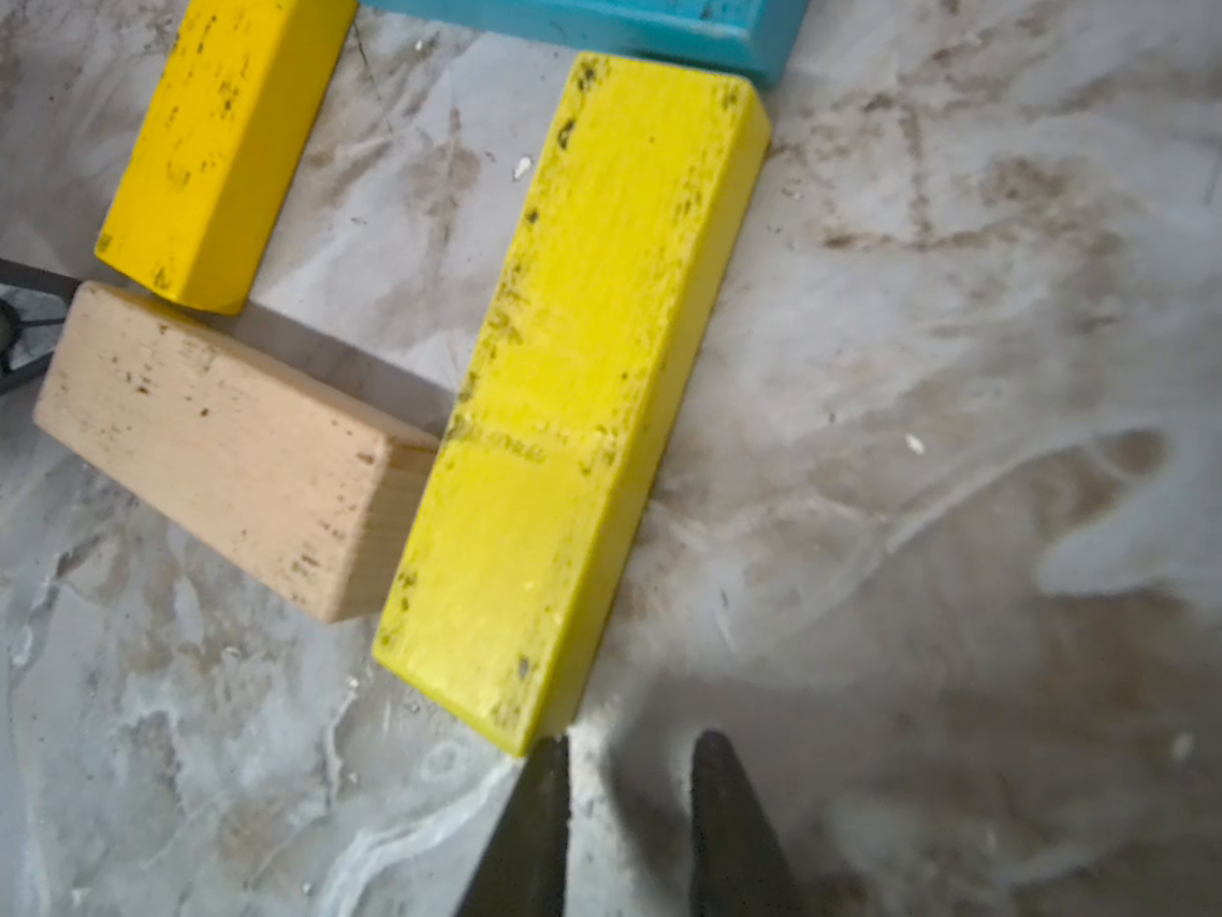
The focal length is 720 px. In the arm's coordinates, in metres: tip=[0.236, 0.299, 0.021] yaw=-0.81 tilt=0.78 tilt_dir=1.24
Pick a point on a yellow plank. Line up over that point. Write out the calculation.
Yellow plank: pixel (637, 202)
Where the gripper would land: (656, 765)
Offset right in the picture: about 0.004 m
Offset up in the picture: about 0.071 m
Picture right, in the arm's axes = (cos(yaw), sin(yaw)) = (cos(-0.81), sin(-0.81)) = (0.689, -0.724)
Picture up, in the arm's axes = (-sin(yaw), cos(yaw)) = (0.724, 0.689)
Move = offset right * picture right + offset up * picture up = 0.004 * (0.689, -0.724) + 0.071 * (0.724, 0.689) = (0.054, 0.046) m
New position = tip + move = (0.236, 0.299) + (0.054, 0.046) = (0.290, 0.345) m
Distance to move = sqrt(0.054^2 + 0.046^2) = 0.071 m
Lined up to begin with (within 0.02 m)? 0.071 >= 0.02, so no
